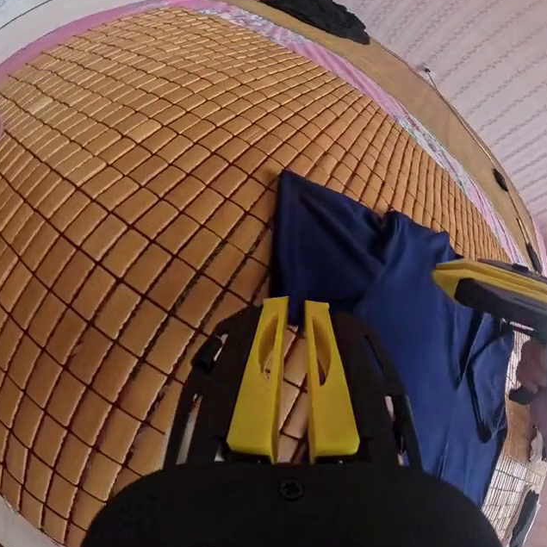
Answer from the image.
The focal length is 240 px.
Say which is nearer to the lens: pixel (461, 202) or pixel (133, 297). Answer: pixel (133, 297)
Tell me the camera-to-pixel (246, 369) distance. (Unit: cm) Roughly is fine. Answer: 8
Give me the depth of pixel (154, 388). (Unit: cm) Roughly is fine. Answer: 18
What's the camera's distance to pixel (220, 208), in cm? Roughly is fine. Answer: 27
